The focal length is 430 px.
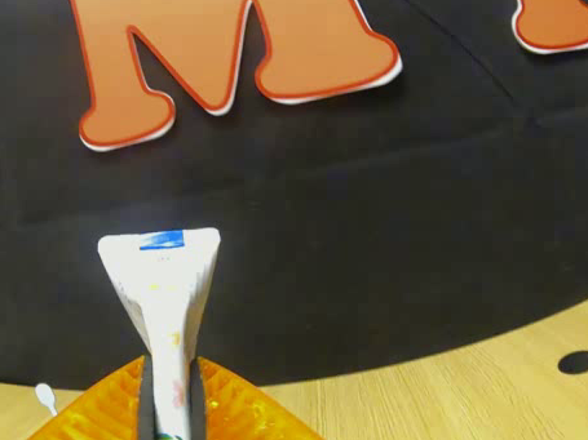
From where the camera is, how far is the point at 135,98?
1.305 feet

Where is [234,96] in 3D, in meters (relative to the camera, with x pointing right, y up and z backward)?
(-0.056, 0.140, -0.395)

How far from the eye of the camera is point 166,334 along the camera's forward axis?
0.125 m

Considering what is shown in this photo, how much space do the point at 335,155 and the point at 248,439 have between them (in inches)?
13.72

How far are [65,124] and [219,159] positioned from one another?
191 millimetres

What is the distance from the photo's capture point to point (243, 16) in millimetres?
366

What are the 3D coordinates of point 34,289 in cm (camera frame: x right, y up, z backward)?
(-34.0, -11.7, -47.1)

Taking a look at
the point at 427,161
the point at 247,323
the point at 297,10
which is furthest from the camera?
the point at 247,323

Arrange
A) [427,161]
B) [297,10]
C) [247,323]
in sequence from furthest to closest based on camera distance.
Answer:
1. [247,323]
2. [427,161]
3. [297,10]

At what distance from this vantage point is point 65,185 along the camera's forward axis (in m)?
0.432

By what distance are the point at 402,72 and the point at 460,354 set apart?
0.370 metres

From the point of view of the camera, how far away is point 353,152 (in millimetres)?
406

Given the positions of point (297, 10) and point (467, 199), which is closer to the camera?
point (297, 10)

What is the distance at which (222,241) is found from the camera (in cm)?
44.0

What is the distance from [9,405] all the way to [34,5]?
648 mm

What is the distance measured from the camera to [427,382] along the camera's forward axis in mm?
428

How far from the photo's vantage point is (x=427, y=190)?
0.413 meters

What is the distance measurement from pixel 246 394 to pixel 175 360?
25mm

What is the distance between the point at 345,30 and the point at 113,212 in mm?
339

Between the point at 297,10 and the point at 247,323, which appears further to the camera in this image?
the point at 247,323

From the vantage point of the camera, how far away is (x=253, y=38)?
1.232ft

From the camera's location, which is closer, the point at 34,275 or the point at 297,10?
the point at 297,10

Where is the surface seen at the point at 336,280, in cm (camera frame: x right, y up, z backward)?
(4.9, -7.4, -44.6)
